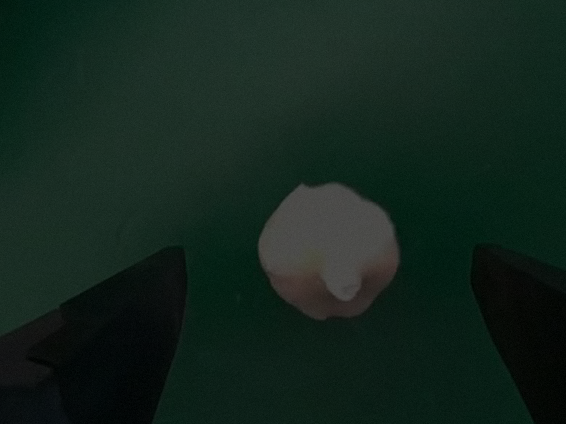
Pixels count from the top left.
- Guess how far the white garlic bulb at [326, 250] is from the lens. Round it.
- 12 centimetres.
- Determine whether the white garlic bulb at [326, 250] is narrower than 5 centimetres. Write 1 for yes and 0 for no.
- 1
